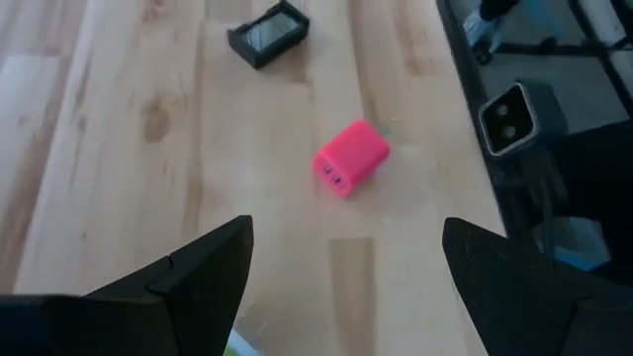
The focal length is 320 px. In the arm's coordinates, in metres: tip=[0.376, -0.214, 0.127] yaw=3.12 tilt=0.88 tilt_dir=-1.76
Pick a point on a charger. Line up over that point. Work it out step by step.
Charger: at (351, 159)
Going straight down, the gripper lands at: (302, 292)
Gap right in the image: about 0.022 m
Gap up in the image: about 0.075 m
Image right, in the arm's axes = (cos(yaw), sin(yaw)) = (cos(3.12), sin(3.12)) = (-1.000, 0.022)
Image up, in the arm's axes = (-sin(yaw), cos(yaw)) = (-0.022, -1.000)
Move = gap right * image right + gap up * image up = 0.022 * (-1.000, 0.022) + 0.075 * (-0.022, -1.000) = (-0.024, -0.075) m
Target = tip + move = (0.376, -0.214) + (-0.024, -0.075) = (0.352, -0.289) m
Distance to move = sqrt((-0.024)^2 + (-0.075)^2) = 0.079 m
Lined up before moving (within 0.02 m)? 0.079 >= 0.02, so no
